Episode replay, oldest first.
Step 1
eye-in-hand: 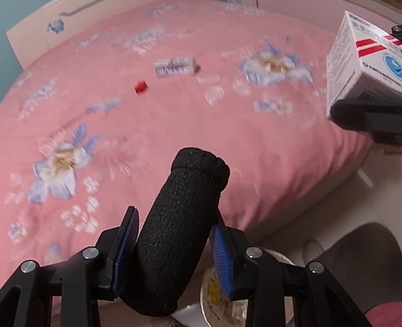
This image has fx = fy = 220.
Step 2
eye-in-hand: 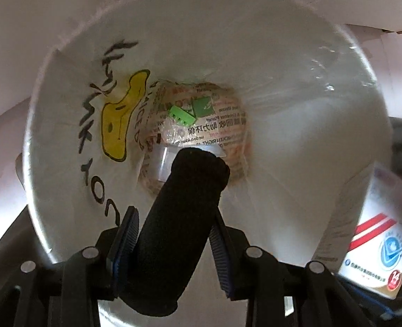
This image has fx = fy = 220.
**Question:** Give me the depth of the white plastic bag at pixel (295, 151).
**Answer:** ~24.9 centimetres

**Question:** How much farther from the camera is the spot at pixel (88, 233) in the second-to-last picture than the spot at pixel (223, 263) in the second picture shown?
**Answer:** 21.9 centimetres

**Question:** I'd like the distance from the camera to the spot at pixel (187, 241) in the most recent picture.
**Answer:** ~9.3 centimetres

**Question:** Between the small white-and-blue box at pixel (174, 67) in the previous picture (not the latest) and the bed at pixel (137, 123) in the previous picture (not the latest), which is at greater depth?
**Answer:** the small white-and-blue box

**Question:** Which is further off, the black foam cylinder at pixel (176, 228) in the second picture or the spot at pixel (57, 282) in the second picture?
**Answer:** the black foam cylinder at pixel (176, 228) in the second picture

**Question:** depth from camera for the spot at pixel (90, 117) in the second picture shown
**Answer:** ~14.8 centimetres

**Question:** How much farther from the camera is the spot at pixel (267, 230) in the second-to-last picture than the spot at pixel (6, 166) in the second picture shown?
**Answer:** 43.2 centimetres

